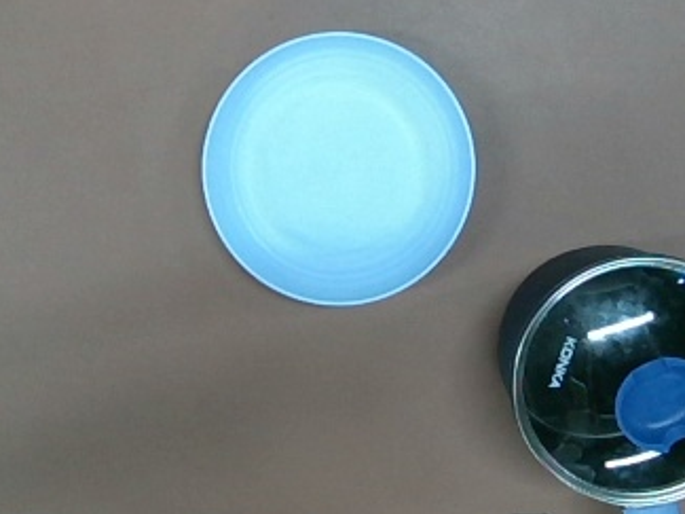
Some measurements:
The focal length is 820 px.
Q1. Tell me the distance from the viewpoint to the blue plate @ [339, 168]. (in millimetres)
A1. around 618 mm

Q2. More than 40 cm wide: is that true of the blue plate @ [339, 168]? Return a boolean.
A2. false

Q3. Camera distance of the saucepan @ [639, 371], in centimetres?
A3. around 51.8 cm

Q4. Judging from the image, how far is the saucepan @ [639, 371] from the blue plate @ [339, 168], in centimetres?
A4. around 25.4 cm

